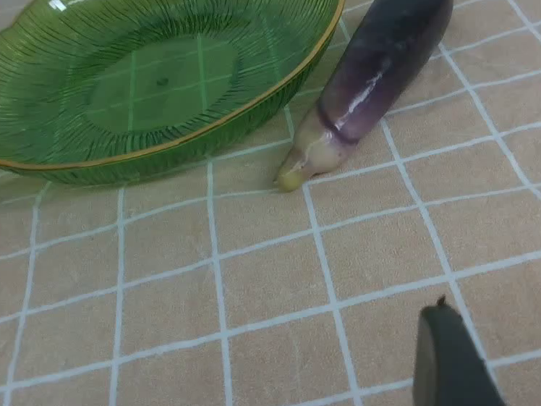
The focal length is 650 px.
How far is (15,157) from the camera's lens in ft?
1.29

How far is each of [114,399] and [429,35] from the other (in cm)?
25.1

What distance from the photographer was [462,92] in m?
0.36

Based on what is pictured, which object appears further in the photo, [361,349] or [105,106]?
[105,106]

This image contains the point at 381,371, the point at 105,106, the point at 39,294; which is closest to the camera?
the point at 381,371

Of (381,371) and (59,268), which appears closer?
(381,371)

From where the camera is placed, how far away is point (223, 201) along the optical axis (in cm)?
34.1

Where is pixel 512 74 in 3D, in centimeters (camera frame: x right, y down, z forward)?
(13.1, -6.9, 35.8)

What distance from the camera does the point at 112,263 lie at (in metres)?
0.33

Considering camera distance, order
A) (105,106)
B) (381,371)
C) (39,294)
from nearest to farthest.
1. (381,371)
2. (39,294)
3. (105,106)

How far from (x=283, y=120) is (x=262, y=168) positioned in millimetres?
41

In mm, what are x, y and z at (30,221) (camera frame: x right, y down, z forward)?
(-134, 11, 366)

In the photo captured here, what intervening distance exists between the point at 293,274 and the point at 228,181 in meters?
0.08

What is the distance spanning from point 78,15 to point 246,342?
320 millimetres

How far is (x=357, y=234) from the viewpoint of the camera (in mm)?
303

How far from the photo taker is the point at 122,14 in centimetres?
49.3

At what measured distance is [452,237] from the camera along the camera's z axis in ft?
0.95

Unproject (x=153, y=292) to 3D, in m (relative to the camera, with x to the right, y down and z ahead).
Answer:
(-0.055, 0.042, 0.309)

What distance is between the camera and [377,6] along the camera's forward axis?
14.92 inches

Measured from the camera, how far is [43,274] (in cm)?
33.4

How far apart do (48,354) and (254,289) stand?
9.8 centimetres

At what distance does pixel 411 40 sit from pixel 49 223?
222mm

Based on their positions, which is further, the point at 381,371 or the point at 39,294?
the point at 39,294
